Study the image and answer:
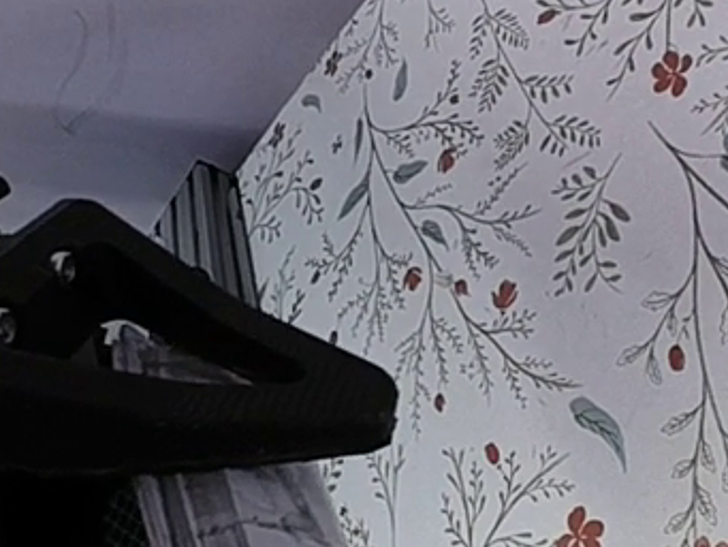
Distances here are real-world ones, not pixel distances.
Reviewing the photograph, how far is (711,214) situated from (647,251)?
2.5 centimetres

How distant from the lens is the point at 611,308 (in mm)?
235

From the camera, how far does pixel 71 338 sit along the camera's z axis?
0.122 metres

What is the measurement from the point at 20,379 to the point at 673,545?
179mm

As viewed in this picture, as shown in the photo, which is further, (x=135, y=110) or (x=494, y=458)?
(x=135, y=110)

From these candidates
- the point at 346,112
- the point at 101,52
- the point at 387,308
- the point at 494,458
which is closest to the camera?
the point at 494,458

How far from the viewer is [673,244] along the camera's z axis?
222 mm

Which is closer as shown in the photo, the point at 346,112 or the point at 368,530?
the point at 368,530

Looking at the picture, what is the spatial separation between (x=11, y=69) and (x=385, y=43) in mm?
282

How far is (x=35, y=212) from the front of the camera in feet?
1.888

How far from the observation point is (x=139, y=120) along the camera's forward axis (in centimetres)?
54.2

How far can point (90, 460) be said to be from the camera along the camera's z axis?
9.8cm

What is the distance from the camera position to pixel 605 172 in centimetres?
25.4

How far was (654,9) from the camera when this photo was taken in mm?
254

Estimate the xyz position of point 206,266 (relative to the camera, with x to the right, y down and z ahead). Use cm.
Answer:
(-11.2, -0.6, 50.7)

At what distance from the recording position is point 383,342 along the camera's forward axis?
1.063 feet

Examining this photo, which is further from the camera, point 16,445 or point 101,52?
point 101,52

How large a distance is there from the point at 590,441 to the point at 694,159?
0.099 m

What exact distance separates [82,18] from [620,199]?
39.8cm

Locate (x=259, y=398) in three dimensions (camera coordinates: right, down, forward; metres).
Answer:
(-0.016, 0.019, 0.108)

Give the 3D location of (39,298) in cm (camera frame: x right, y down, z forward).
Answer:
(-5.4, 0.4, 11.4)

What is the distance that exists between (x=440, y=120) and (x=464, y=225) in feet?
0.208

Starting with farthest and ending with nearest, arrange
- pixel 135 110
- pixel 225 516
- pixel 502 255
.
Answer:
1. pixel 135 110
2. pixel 502 255
3. pixel 225 516
